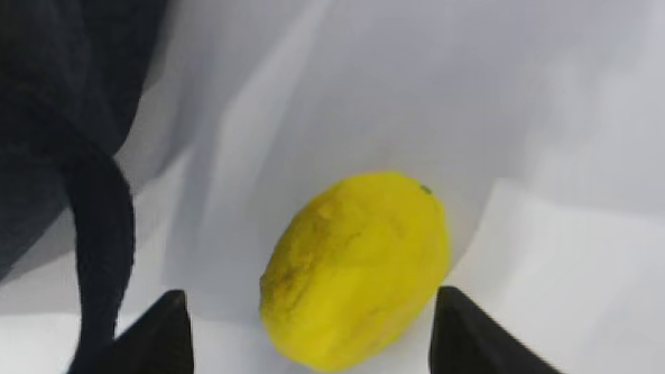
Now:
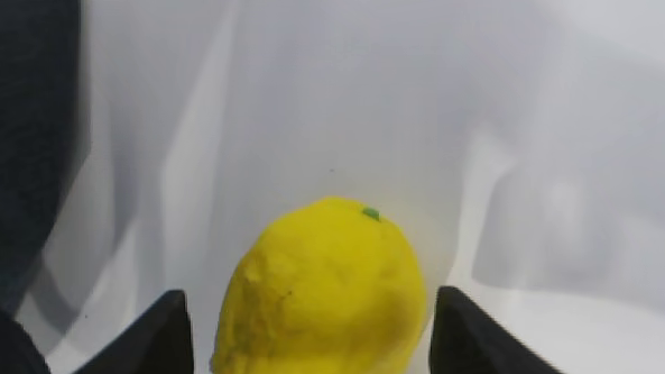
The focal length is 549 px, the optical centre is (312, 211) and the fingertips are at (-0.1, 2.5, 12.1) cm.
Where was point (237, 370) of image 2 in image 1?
[296, 286]
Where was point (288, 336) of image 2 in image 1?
[349, 266]
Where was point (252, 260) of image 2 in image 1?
[327, 202]
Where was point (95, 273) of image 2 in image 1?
[140, 184]
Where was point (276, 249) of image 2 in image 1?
[351, 199]
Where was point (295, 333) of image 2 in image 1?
[355, 265]
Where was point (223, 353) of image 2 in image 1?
[282, 271]
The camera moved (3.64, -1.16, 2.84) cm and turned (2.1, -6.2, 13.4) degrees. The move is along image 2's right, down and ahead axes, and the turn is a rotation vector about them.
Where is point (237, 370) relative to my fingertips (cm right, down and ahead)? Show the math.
In image 1: (296, 286)
Lens distortion: small
Without the rotation = (296, 286) rotated by (-2.1, 6.2, -13.4) degrees = (375, 302)
Parallax in x = 375 − 237 = 138 px
Pixels from centre = 375 − 312 = 63 px
Depth = (focal length × move right − pixels from centre × move ahead) ÷ parallax = (549 × 3.64 − 63 × 2.84) ÷ 138 = (1998.36 − 178.92) ÷ 138 = 1819.44 ÷ 138 = 13.2 cm
Right of the camera = (x − centre x) × depth ÷ focal length = (237 − 312) × 13.2 ÷ 549 = -1.8 cm
Down from the camera = (y − centre y) × depth ÷ focal length = (370 − 211) × 13.2 ÷ 549 = 3.8 cm
From the fingertips = (right, down, depth) − fingertips = (-1.8, 3.8, 13.2) − (-0.1, 2.5, 12.1) = (-1.7, 1.3, 1.1) cm
Between the fingers? maybe
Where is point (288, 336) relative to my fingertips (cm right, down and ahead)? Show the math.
In image 1: (349, 266)
Lens distortion: small
Without the rotation = (349, 266) rotated by (-2.1, 6.2, -13.4) degrees = (424, 270)
Parallax in x = 424 − 288 = 136 px
Pixels from centre = 424 − 312 = 112 px
Depth = (focal length × move right − pixels from centre × move ahead) ÷ parallax = (549 × 3.64 − 112 × 2.84) ÷ 136 = (1998.36 − 318.08) ÷ 136 = 1680.28 ÷ 136 = 12.4 cm
Right of the camera = (x − centre x) × depth ÷ focal length = (288 − 312) × 12.4 ÷ 549 = -0.5 cm
Down from the camera = (y − centre y) × depth ÷ focal length = (336 − 211) × 12.4 ÷ 549 = 2.8 cm
From the fingertips = (right, down, depth) − fingertips = (-0.5, 2.8, 12.4) − (-0.1, 2.5, 12.1) = (-0.4, 0.3, 0.3) cm
Between the fingers? yes
